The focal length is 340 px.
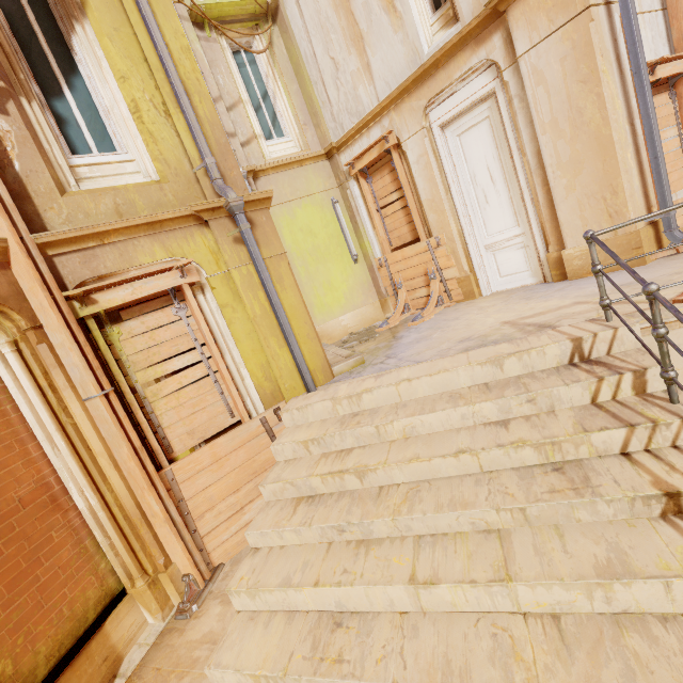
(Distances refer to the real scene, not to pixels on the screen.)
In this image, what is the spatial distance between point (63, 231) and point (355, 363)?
14.2 feet

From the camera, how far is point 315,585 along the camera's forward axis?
287cm

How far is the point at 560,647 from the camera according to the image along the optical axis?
2.08 m

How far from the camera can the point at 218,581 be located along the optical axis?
446 centimetres

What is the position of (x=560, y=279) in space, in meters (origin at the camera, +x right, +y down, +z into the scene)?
(4.11, -1.17, 6.41)

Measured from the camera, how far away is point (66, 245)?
12.9ft

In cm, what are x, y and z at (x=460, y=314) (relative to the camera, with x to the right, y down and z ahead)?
(241, -55, 690)

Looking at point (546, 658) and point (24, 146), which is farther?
point (24, 146)

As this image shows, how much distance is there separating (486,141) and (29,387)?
26.5 feet

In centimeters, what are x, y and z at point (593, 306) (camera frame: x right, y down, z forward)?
(333, -46, 451)

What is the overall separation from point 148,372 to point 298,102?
8120 millimetres

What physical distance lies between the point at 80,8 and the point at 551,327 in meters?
7.40

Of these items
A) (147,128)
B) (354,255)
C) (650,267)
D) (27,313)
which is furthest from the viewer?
(354,255)

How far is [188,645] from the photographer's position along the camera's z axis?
3.70 meters

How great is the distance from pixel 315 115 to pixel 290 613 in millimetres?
10211

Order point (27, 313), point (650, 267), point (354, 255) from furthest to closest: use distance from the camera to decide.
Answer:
point (354, 255) > point (650, 267) > point (27, 313)

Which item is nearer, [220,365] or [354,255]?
[220,365]

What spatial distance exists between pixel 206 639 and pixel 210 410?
8.50 feet

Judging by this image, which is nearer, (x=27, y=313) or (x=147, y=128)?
(x=27, y=313)

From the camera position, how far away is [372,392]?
428cm

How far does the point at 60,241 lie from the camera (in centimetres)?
387

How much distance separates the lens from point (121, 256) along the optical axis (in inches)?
169

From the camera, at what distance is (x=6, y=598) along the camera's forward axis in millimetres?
3166
